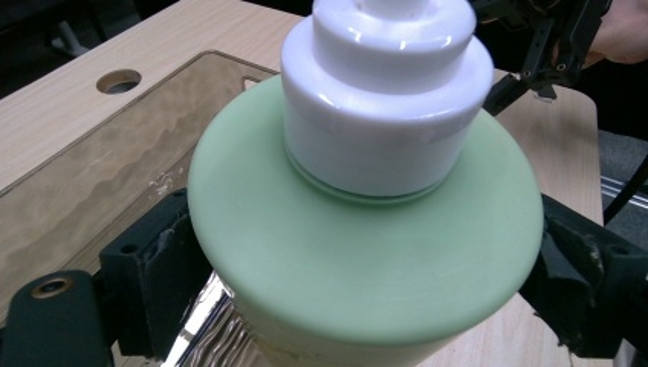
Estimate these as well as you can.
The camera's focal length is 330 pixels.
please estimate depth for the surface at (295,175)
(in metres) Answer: About 0.070 metres from the camera.
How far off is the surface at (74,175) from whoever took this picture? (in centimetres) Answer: Somewhere near 22.8 centimetres.
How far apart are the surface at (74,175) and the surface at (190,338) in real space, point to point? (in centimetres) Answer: The distance is about 13.8 centimetres.
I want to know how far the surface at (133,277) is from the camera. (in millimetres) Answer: Close to 64 millimetres.
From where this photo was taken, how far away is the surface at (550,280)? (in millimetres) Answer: About 70 millimetres.
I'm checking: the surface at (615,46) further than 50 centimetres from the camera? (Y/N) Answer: N.
